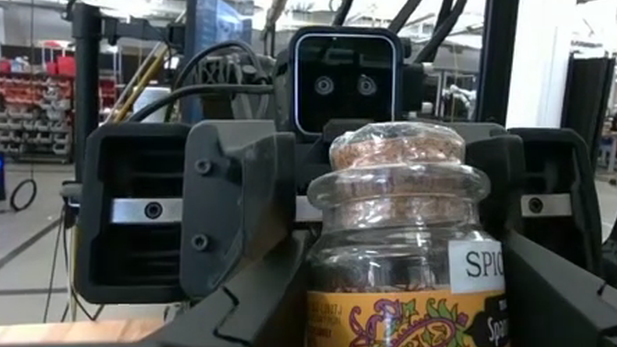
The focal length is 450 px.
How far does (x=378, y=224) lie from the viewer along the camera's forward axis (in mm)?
84

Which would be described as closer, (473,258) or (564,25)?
(473,258)

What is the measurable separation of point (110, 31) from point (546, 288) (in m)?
1.13

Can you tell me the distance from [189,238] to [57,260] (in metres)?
3.48

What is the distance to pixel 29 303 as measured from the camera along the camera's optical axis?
2598 millimetres

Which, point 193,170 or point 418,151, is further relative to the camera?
point 193,170

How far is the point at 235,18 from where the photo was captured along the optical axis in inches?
46.97

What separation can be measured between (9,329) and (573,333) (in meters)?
0.85

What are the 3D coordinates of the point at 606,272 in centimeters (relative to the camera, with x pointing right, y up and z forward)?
(46.5, -15.6, 65.4)

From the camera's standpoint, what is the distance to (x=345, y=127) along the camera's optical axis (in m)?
0.19

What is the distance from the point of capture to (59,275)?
9.671ft

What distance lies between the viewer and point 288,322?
3.10 inches

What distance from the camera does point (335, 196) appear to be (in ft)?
0.30

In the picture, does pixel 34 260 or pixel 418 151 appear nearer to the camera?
pixel 418 151

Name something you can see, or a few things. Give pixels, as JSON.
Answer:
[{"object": "glass spice jar", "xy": [414, 290]}]

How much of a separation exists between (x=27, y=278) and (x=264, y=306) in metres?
3.35

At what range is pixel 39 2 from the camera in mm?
5034

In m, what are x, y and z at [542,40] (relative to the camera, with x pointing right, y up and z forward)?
(1.932, 1.096, 3.507)
